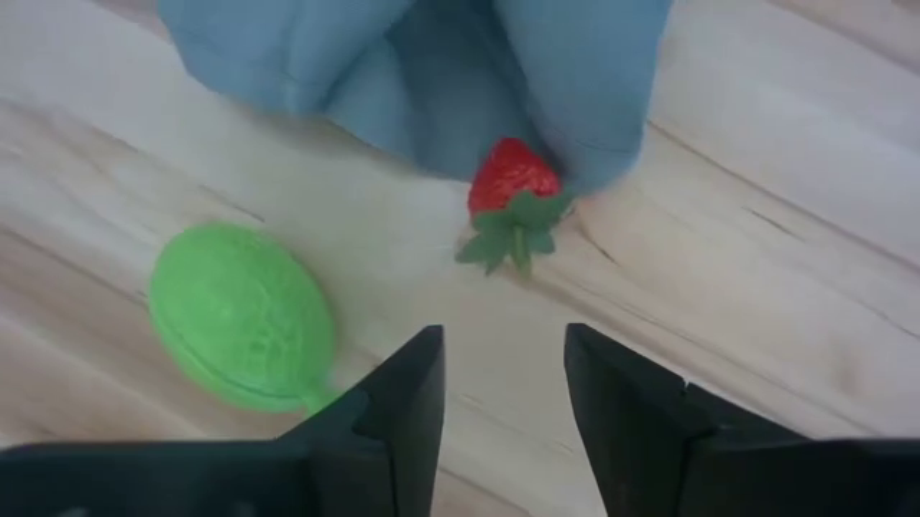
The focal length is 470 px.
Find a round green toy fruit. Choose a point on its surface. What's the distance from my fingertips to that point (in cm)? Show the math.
Where the fingertips would meet: at (506, 341), depth ≈ 10.9 cm
Round green toy fruit: at (240, 316), depth ≈ 13.7 cm
Ahead = object depth - fingertip depth = 13.7 - 10.9 = 2.8 cm
Right of the fingertips ≈ -7.6 cm
Down from the fingertips ≈ -0.2 cm
Straight-line distance = √(ahead² + right² + down²) = √(2.8² + (-7.6)² + (-0.2)²) = 8.1 cm
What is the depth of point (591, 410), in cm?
8.8
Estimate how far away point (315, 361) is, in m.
0.144
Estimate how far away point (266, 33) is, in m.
0.144
